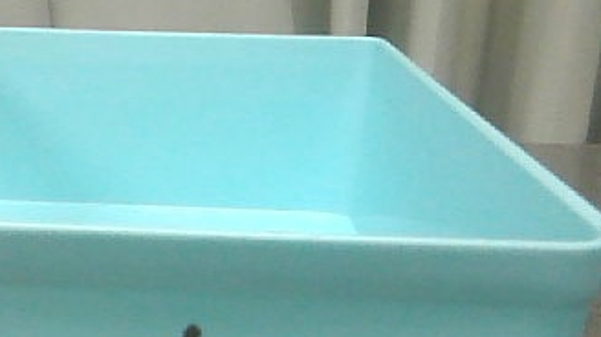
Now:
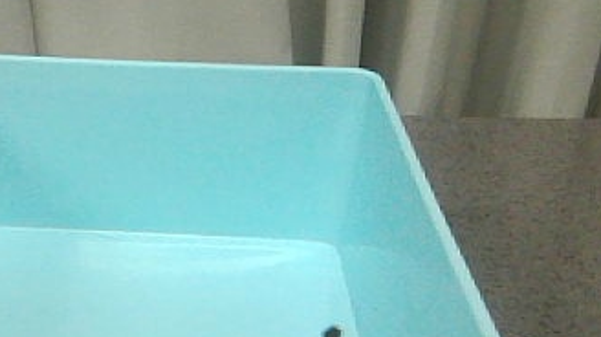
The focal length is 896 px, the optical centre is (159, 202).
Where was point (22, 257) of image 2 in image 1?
[41, 222]
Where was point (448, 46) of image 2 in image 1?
[454, 76]
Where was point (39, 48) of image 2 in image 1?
hidden
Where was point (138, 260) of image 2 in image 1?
[156, 227]
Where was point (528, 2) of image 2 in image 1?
[529, 33]
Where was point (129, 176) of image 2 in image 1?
[148, 147]
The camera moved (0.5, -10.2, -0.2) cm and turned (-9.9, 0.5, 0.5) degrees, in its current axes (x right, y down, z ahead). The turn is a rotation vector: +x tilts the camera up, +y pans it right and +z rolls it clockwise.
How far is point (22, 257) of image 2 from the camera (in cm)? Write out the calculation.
Same point in image 1: (41, 222)
Lens distortion: small
With the camera's turn undone = (41, 222) rotated by (9.9, -0.5, -0.5) degrees = (31, 67)
Parallax in y = 67 - 257 = -190 px
Pixels from centre = 67 - 202 = -135 px
Depth = (focal length * move down - pixels from centre * move ahead) / parallax = (896 * (-10.2) - (-135) * (-0.2)) / (-190) = (-9139.2 - 27) / (-190) = -9166.2 / (-190) = 48.2 cm
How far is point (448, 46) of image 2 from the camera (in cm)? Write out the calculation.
Same point in image 1: (454, 76)
Lens distortion: small
With the camera's turn undone = (454, 76) rotated by (9.9, -0.5, -0.5) degrees = (455, -90)
Parallax in y = -90 - 46 = -136 px
Pixels from centre = -90 - 202 = -292 px
Depth = (focal length * move down - pixels from centre * move ahead) / parallax = (896 * (-10.2) - (-292) * (-0.2)) / (-136) = (-9139.2 - 58.4) / (-136) = -9197.6 / (-136) = 67.6 cm
